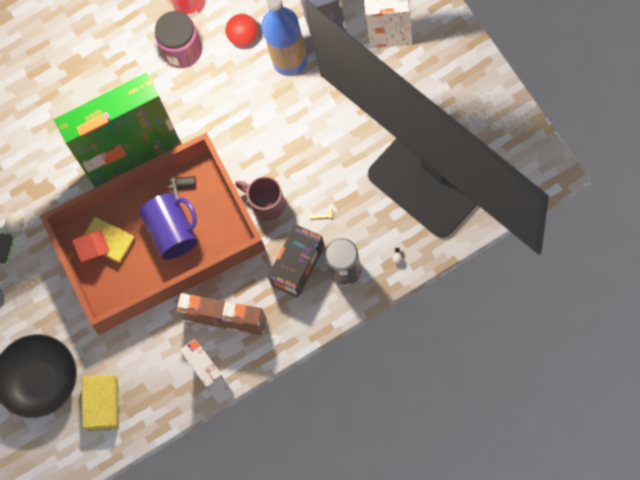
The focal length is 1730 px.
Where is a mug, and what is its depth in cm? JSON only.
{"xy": [264, 197], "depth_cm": 355.9}
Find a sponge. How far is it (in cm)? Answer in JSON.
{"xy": [100, 402], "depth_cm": 343.4}
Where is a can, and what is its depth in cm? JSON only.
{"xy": [343, 261], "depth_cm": 338.2}
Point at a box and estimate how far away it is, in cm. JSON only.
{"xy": [207, 371], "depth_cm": 329.3}
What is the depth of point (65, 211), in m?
3.530
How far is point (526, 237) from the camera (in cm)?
333.0
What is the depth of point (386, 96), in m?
3.268
